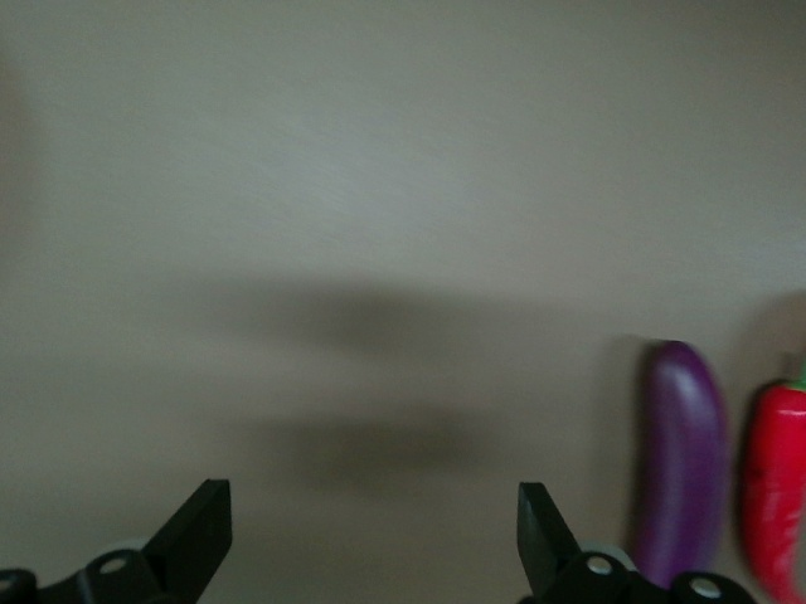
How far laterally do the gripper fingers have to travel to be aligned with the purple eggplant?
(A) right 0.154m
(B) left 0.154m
(A) right 0.154m
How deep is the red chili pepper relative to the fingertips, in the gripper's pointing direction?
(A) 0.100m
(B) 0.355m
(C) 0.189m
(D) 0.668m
(A) 0.100m
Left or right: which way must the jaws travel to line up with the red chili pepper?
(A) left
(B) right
(B) right
